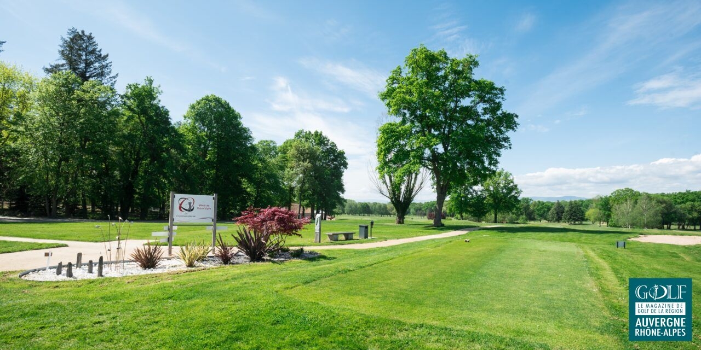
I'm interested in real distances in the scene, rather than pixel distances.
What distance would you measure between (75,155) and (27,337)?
34.9 meters

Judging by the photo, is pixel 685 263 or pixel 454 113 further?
pixel 454 113

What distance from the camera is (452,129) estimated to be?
104 feet

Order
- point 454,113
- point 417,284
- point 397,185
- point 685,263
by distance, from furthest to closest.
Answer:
point 397,185, point 454,113, point 685,263, point 417,284

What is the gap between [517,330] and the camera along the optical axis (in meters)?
5.12

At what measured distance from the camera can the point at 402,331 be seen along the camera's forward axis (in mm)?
4984

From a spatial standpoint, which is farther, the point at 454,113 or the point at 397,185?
the point at 397,185

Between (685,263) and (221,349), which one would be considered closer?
(221,349)

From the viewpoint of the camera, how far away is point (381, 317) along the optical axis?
17.9 feet

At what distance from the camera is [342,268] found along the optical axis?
951 cm

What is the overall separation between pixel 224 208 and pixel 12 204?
70.1 ft

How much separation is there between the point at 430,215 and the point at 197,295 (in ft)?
216

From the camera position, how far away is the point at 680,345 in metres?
4.91

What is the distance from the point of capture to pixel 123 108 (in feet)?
116

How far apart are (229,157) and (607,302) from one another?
3993cm

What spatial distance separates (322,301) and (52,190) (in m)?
37.9

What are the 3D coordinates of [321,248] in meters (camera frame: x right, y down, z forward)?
(-1.33, 3.35, 14.81)

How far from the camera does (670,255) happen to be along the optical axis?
15.1 metres

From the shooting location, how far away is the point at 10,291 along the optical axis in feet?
21.3

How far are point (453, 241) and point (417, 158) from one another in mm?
12374

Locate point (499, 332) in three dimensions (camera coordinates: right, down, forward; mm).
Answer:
(2290, 2433, 5016)

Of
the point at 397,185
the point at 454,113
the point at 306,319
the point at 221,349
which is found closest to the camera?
the point at 221,349

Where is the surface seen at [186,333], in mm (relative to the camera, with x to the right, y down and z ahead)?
(-2369, 2290, 4703)
